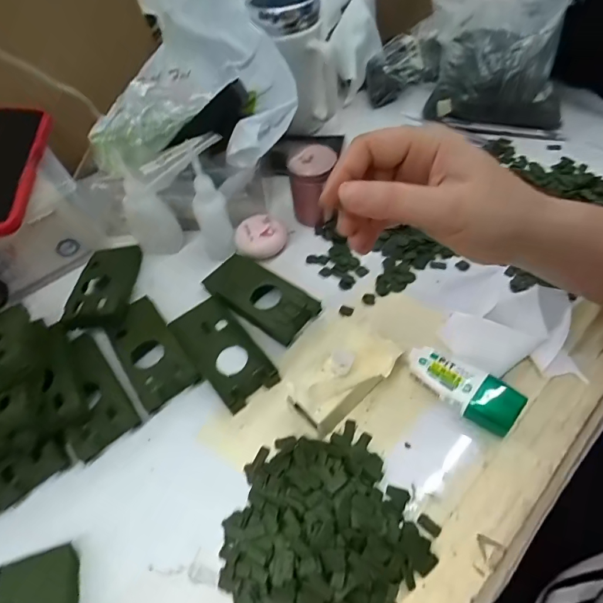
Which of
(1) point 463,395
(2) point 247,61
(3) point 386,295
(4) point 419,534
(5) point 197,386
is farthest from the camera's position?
(2) point 247,61

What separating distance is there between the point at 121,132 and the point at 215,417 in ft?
0.788

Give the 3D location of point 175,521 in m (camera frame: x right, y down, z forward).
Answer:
(-0.083, 0.144, 0.279)

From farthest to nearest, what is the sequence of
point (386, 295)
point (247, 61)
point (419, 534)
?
1. point (247, 61)
2. point (386, 295)
3. point (419, 534)

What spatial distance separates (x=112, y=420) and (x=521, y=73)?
51.4cm

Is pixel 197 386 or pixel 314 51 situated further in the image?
pixel 314 51

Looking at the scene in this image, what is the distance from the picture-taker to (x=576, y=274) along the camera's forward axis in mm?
270

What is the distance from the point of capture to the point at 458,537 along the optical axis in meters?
0.258

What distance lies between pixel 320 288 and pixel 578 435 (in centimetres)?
21.8

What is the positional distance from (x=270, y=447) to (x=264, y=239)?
18.6 centimetres

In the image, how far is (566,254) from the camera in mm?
258

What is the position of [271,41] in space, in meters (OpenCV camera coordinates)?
(-0.029, -0.252, 0.413)

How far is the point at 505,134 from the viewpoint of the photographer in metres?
0.481

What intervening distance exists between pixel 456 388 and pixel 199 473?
18.5cm

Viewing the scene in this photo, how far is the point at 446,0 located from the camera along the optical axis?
514 millimetres

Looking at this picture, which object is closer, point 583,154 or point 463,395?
point 463,395

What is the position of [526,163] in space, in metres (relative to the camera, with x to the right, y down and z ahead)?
(0.242, -0.148, 0.458)

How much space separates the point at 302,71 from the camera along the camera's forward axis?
45.1 cm

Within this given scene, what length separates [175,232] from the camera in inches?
16.27

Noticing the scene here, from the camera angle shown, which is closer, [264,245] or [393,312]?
[393,312]

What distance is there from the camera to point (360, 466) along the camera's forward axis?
0.920 ft

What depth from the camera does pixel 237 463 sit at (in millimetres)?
296

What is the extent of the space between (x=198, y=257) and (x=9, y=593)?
0.282 meters
